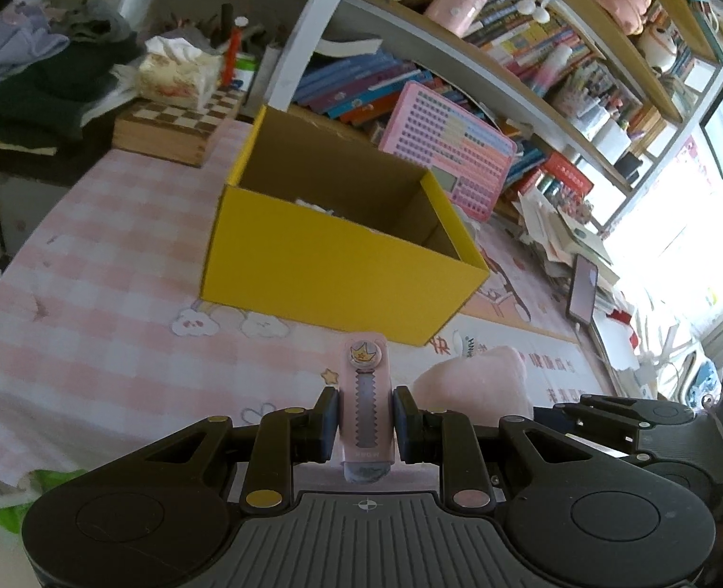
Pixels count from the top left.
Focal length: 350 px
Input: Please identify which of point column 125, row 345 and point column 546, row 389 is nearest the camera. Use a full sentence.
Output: In the comparison between point column 125, row 345 and point column 546, row 389, the closer to the camera is point column 125, row 345.
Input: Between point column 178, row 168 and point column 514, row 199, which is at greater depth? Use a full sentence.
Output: Out of point column 178, row 168 and point column 514, row 199, the one further from the camera is point column 514, row 199.
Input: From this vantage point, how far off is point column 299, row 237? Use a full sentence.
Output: The distance between the camera and point column 299, row 237 comes out to 10.1 in.
